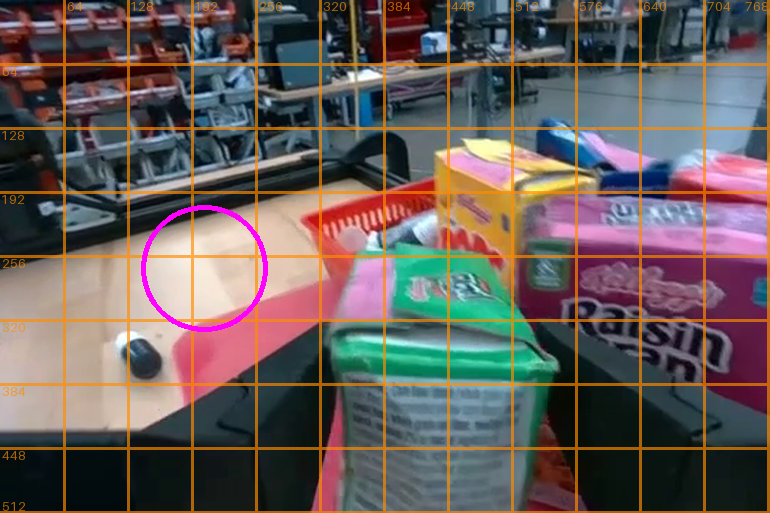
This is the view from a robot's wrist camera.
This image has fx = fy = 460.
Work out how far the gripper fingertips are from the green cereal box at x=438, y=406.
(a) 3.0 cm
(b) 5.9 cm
(a) 3.0 cm
